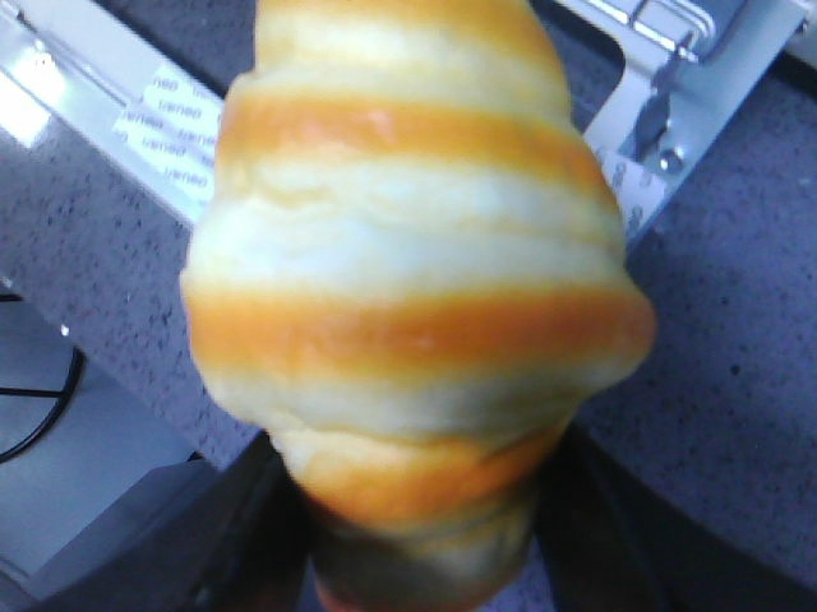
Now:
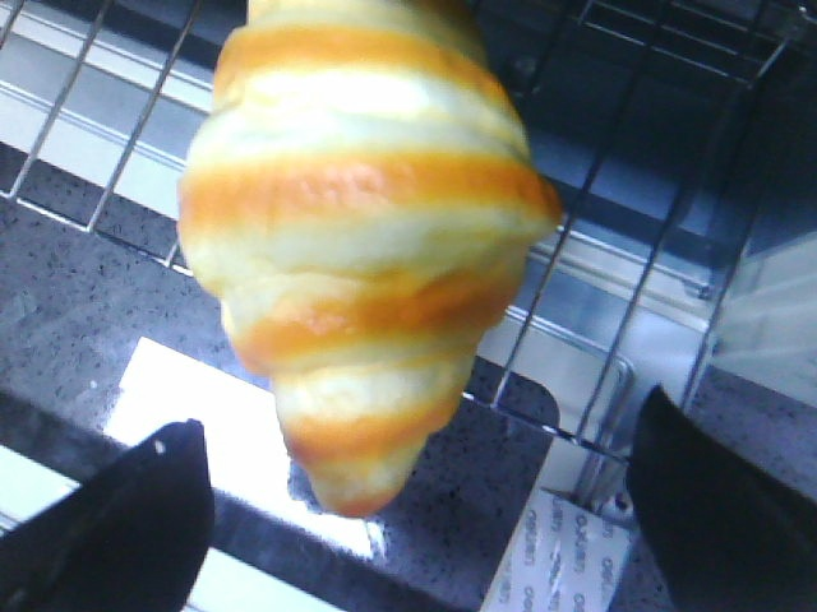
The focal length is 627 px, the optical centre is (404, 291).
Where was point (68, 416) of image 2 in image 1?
[182, 46]
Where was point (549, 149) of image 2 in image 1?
out of view
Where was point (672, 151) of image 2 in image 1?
out of view
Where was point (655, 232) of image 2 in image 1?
out of view
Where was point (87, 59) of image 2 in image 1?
out of view
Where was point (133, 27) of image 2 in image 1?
out of view
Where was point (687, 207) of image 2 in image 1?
out of view
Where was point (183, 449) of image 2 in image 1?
on the gripper
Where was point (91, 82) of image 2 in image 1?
out of view
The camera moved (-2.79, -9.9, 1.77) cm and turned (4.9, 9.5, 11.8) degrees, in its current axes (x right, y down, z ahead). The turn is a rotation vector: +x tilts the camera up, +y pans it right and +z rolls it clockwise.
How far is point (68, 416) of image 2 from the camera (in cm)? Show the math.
Same point in image 1: (182, 46)
Lens distortion: small
Without the rotation = (182, 46) rotated by (-4.9, -9.5, -11.8) degrees = (21, 152)
Disparity in y = 152 − 416 = -264 px
Pixels from centre = 152 − 291 = -139 px
Depth = (focal length × move down − pixels from centre × move ahead) / disparity = (627 × (-9.9) − (-139) × 1.77) / (-264) = (-6207.3 − (-246.03)) / (-264) = -5961.27 / (-264) = 22.6 cm
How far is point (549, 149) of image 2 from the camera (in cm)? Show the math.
Same point in image 1: out of view, so can't triangulate
Depth ≈ 21.8 cm
